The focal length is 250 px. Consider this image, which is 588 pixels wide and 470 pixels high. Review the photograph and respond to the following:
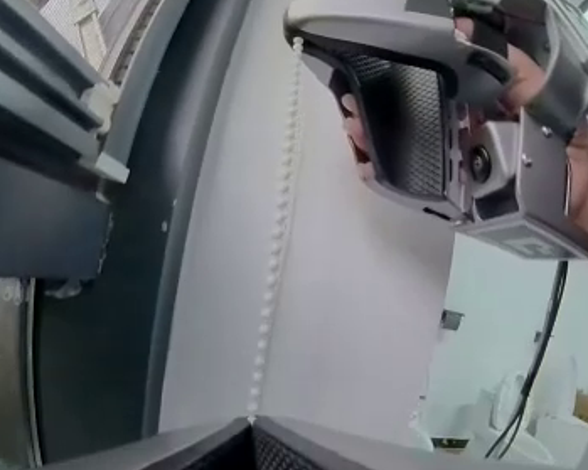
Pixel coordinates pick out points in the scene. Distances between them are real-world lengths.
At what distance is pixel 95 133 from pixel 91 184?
4.1cm

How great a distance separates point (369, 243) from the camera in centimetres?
21.3

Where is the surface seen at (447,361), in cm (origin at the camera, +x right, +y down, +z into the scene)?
(130.4, 96.4, 180.8)

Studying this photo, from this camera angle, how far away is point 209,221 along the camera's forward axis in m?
0.21

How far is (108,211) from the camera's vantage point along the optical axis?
16.6cm

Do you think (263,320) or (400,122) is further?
(263,320)

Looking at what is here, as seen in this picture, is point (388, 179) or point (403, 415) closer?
point (388, 179)

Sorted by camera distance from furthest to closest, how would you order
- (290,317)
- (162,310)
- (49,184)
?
(290,317)
(162,310)
(49,184)

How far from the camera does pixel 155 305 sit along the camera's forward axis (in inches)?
6.29

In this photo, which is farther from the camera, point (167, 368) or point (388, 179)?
point (167, 368)

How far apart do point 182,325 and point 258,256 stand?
8.8 centimetres

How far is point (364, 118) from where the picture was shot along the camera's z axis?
0.14 metres

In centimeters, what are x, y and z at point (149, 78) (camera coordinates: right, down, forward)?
(-10.2, -12.5, 16.8)

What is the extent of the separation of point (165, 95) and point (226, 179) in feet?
0.28

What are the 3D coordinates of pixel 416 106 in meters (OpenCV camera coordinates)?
(0.068, -0.073, 0.137)

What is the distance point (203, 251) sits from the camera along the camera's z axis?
0.669ft

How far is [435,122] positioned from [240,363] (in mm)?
216

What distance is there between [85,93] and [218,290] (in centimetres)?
17.1

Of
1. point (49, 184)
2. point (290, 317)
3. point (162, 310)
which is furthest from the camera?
point (290, 317)

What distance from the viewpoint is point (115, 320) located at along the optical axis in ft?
0.51

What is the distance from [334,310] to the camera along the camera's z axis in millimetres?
202

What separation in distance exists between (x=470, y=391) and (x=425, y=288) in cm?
250.8

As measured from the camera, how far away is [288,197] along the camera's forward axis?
0.710 ft
